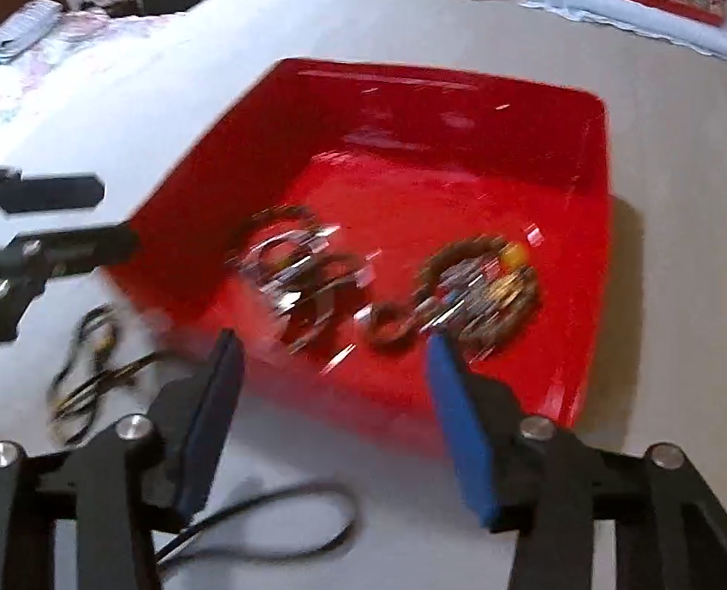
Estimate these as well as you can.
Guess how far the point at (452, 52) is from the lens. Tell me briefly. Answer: The camera is 43.0 cm from the point at (452, 52).
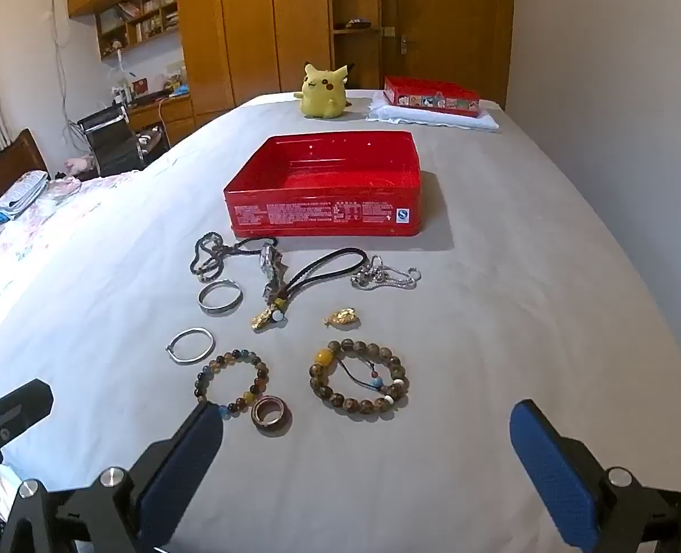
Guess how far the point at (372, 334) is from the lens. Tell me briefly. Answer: The camera is 31.1 cm from the point at (372, 334).
